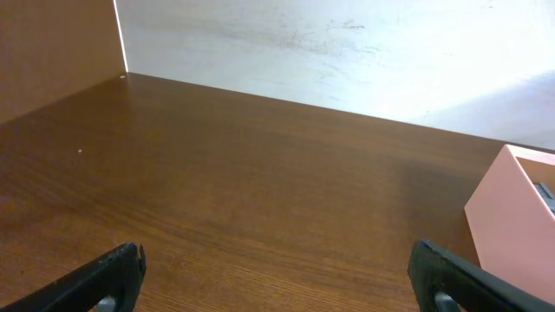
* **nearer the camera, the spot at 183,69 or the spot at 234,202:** The spot at 234,202
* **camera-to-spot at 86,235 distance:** 12 in
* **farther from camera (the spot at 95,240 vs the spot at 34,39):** The spot at 34,39
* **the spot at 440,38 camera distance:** 20 in
